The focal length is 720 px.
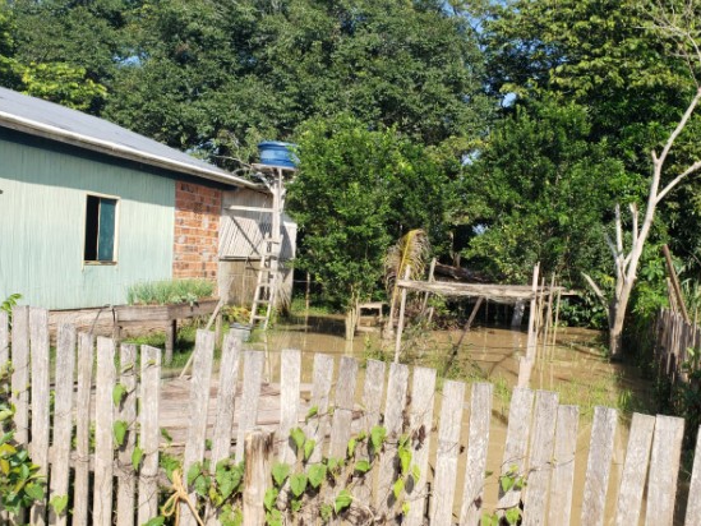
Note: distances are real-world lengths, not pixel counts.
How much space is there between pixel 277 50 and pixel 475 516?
22966 mm

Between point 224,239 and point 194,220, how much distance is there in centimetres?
134

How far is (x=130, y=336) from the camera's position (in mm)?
12272

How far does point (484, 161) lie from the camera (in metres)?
16.3

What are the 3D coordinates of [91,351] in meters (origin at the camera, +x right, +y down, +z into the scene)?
(-1.21, 0.42, 3.42)

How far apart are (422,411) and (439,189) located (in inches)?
535

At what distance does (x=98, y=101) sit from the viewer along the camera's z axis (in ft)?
96.4

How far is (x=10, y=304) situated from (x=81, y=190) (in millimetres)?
8141

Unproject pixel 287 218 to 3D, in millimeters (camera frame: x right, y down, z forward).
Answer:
(-1603, -1133, 18528)

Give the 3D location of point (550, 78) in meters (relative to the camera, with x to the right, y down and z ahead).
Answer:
(5.33, -4.91, 18.84)

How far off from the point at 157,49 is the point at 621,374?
20.8 metres

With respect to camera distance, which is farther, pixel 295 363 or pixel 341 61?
pixel 341 61

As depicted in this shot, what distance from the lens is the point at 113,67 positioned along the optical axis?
29681mm

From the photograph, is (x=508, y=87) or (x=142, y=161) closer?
(x=142, y=161)

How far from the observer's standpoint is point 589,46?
1827cm

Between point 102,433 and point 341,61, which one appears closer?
point 102,433

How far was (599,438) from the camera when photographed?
8.34 ft

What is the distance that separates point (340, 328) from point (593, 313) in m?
6.76

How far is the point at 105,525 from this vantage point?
337cm

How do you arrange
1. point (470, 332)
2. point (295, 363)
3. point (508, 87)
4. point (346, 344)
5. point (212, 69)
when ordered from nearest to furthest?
point (295, 363) < point (346, 344) < point (470, 332) < point (508, 87) < point (212, 69)

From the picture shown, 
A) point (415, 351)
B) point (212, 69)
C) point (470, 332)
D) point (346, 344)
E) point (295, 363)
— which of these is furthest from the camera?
point (212, 69)

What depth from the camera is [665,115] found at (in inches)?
684

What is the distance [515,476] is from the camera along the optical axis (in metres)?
2.69
